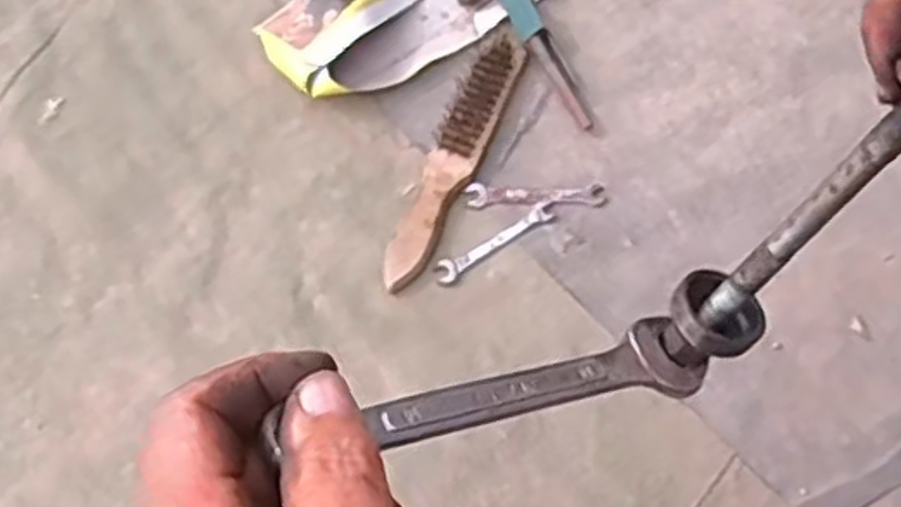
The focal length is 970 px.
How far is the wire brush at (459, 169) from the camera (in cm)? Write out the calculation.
Edge pixels: (513, 29), (389, 292)
Actual size across the view ≈ 25.7 cm
Size in pixels = √((513 − 389)² + (292 − 29)²) = 291 px
Distance = focal length × actual size / size in pixels = 970 × 25.7 / 291 = 85.7 cm
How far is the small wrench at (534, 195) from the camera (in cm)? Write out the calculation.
Edge pixels: (463, 195), (607, 196)
Actual size across the view ≈ 12.8 cm
Size in pixels = √((607 − 463)² + (196 − 195)²) = 144 px
Distance = focal length × actual size / size in pixels = 970 × 12.8 / 144 = 86.2 cm
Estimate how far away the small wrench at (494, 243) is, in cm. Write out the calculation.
Edge pixels: (435, 279), (554, 209)
Actual size across the view ≈ 12.1 cm
Size in pixels = √((554 − 435)² + (279 − 209)²) = 138 px
Distance = focal length × actual size / size in pixels = 970 × 12.1 / 138 = 85.1 cm
